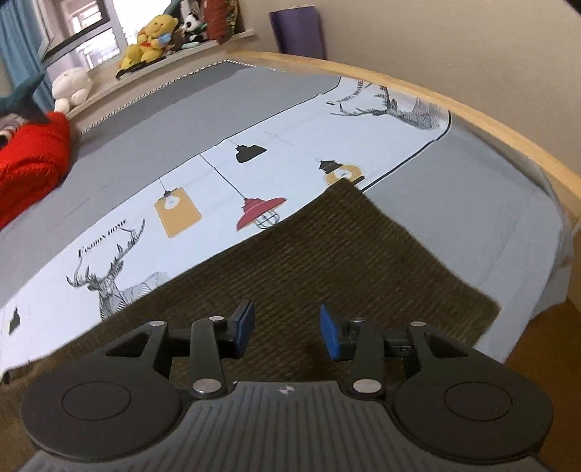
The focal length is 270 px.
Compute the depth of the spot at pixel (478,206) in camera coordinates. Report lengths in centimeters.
29.7 centimeters.
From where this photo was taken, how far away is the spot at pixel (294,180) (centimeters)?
39.6 centimeters.
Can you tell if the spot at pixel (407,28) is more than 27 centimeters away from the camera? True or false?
True.
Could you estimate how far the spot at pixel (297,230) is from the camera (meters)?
0.301 meters.
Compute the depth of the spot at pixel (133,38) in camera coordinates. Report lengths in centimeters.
142.2 centimeters.
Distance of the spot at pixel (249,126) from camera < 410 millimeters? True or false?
False.
